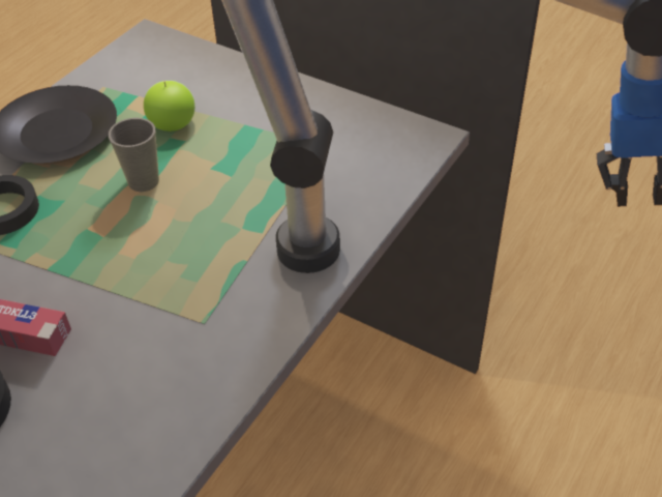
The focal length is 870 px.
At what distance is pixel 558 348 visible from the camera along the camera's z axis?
7.276 feet

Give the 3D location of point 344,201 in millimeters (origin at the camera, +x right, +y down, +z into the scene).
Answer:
(21, -70, 1291)

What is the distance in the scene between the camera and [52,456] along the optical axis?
100.8 cm

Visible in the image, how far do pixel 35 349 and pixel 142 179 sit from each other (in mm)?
310

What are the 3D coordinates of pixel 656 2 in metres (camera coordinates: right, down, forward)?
(0.313, -0.236, 0.832)

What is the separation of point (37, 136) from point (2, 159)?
68 mm

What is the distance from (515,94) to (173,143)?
0.616 m

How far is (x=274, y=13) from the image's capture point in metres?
0.950

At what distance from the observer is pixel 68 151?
136.8 cm

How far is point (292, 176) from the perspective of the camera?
1074 millimetres

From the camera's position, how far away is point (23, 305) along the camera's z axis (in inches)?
44.01

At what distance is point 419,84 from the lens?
5.460ft

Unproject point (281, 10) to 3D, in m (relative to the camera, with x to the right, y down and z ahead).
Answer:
(-0.098, -0.472, 1.735)

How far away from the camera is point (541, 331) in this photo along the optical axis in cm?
225.6

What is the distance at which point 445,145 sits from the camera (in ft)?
4.510

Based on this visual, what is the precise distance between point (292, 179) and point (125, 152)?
0.991 feet
